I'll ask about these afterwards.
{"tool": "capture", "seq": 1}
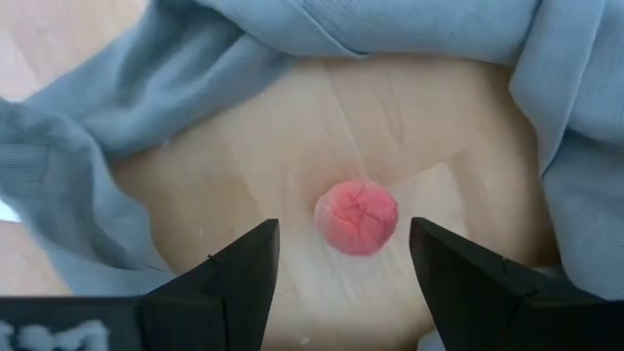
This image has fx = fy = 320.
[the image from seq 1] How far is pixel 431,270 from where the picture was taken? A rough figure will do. ~9 cm
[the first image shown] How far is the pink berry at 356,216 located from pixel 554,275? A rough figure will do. ~10 cm
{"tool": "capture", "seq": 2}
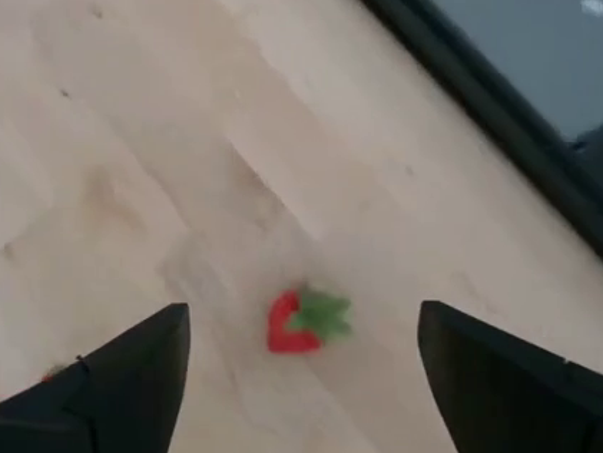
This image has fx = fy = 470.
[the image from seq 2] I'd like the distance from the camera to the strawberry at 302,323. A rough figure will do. ~25 cm
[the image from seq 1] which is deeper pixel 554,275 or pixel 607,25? pixel 554,275
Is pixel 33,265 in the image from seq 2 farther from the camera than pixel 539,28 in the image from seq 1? yes
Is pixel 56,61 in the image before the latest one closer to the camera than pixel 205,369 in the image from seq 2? yes
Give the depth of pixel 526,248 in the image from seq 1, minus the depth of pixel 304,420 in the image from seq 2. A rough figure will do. -10 cm
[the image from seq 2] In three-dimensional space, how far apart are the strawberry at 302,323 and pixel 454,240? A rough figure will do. ~10 cm
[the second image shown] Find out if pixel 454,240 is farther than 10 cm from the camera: yes
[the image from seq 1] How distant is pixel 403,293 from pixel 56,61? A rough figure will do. ~16 cm
